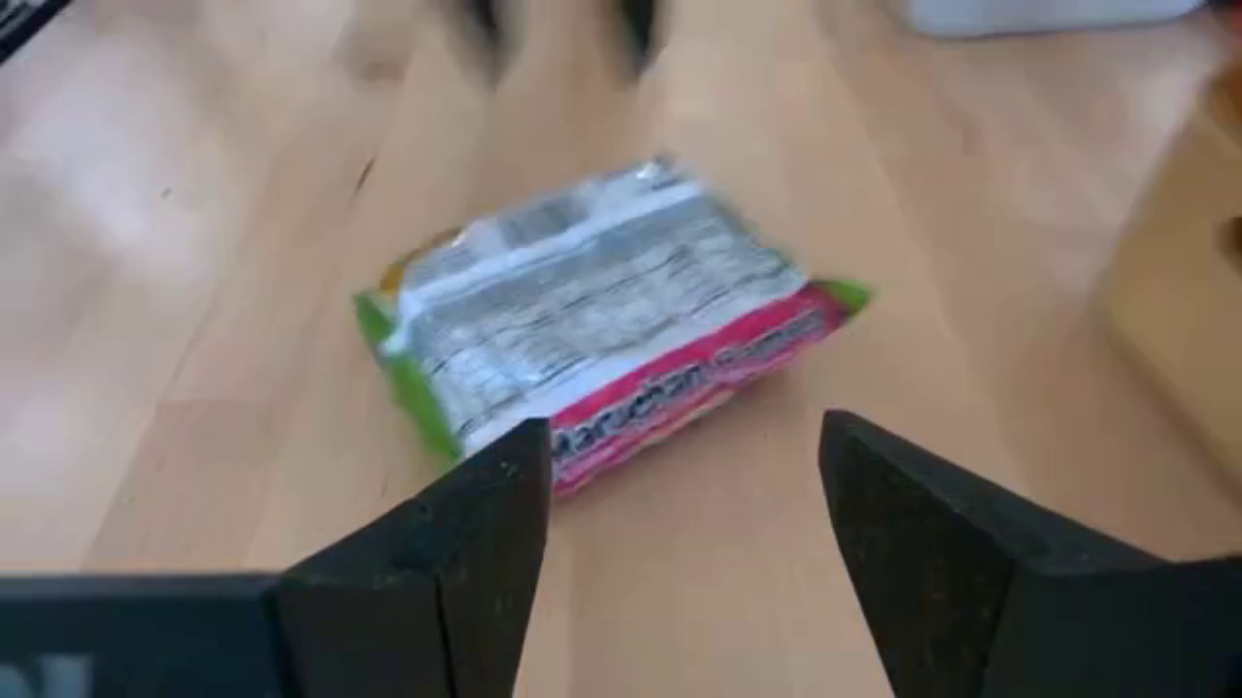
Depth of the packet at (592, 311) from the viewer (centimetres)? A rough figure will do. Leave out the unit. 19
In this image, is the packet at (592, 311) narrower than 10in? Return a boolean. true
